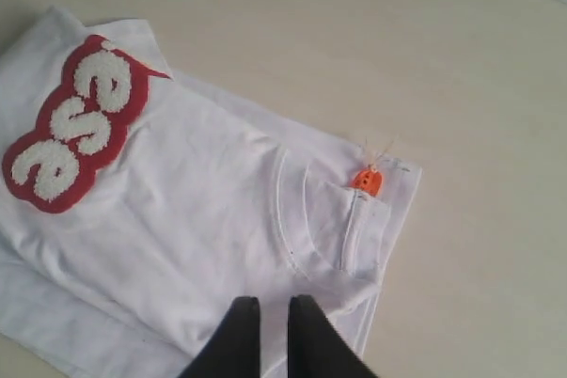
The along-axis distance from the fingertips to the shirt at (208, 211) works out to 19.8 cm.
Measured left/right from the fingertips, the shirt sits 4.3 cm left.
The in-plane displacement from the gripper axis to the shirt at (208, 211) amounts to 4.3 cm left and 4.4 cm down.
